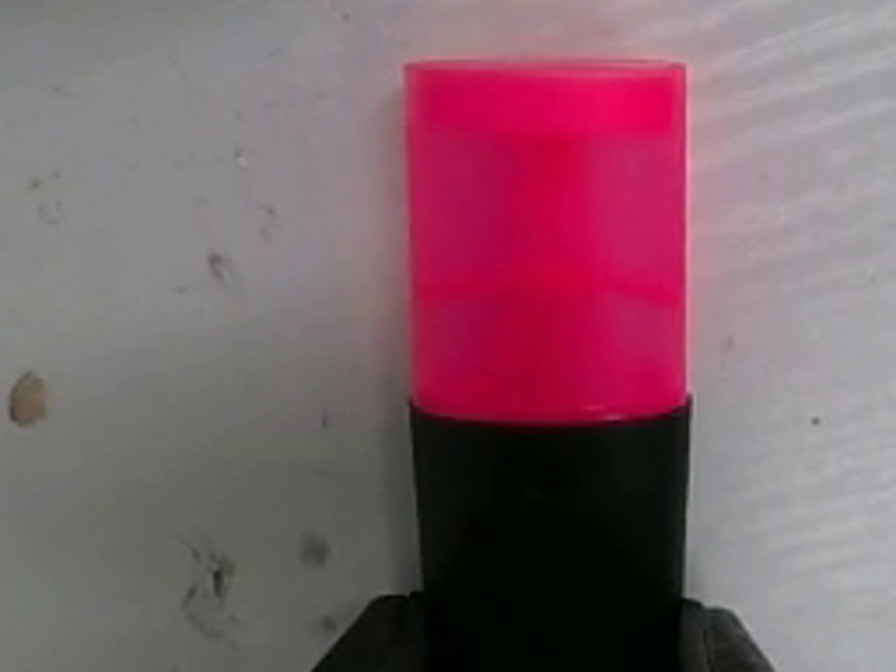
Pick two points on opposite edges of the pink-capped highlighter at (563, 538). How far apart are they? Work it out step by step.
True size ≈ 2.6 cm
Opposite edges: (422, 540), (685, 537)
Size in the image = √((685 − 422)² + (540 − 537)²) = 263 px
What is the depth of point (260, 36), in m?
0.13
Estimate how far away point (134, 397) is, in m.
0.14
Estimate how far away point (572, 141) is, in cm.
11.8
